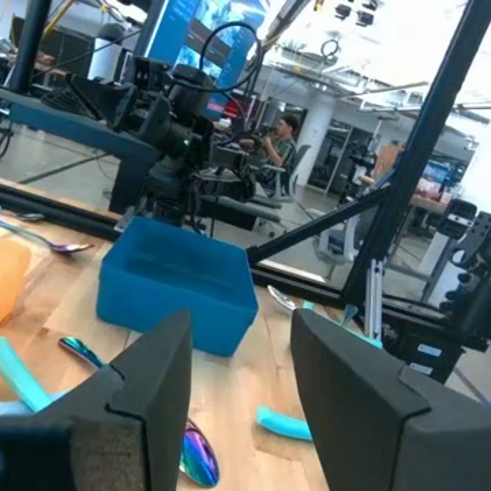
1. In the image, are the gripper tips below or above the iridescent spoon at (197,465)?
above
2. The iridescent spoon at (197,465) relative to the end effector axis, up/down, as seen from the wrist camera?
down 20.8 centimetres
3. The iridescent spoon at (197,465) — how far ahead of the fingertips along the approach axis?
15.7 centimetres
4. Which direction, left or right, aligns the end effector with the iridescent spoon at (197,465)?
left
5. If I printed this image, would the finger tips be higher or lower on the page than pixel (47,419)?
higher
